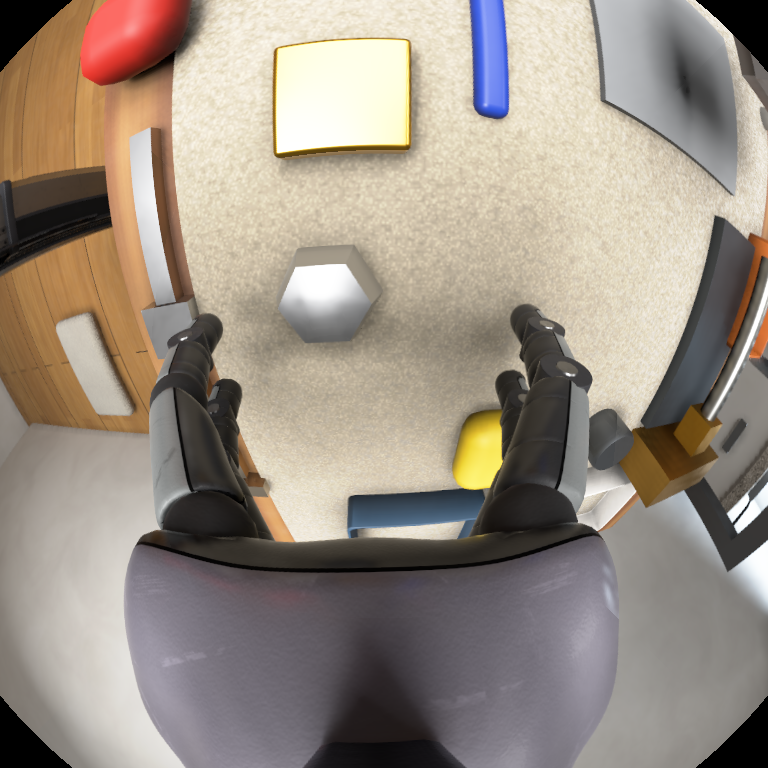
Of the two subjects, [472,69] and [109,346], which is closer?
[472,69]

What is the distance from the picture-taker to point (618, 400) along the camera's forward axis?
8.28 inches

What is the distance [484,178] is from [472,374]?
4.62 inches

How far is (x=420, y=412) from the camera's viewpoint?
0.20 meters

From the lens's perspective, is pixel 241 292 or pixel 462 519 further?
pixel 462 519

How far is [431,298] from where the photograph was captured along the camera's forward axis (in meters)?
0.15

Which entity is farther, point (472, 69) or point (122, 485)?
point (122, 485)

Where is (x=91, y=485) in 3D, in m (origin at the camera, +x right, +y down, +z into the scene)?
(-1.619, 0.562, 1.009)

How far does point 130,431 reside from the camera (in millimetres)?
1360

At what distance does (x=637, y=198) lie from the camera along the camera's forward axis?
0.11 m

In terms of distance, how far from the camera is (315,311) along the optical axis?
5.09 inches

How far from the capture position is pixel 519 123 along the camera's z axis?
0.10 metres

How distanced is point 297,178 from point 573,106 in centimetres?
15.3

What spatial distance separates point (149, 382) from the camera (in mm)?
1166

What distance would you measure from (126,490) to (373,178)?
171.6 cm

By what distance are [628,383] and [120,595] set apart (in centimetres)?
157.4

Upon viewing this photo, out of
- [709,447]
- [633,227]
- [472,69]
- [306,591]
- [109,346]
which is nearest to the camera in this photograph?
[306,591]

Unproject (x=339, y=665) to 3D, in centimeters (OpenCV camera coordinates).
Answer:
(-0.4, 2.7, 2.0)

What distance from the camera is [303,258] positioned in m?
0.12

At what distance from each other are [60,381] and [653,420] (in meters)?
2.52

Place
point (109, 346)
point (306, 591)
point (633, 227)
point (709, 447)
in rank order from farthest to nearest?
point (109, 346) → point (709, 447) → point (633, 227) → point (306, 591)

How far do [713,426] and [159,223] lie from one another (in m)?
0.47

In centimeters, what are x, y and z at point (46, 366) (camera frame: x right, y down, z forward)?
(-218.8, -11.3, 102.3)
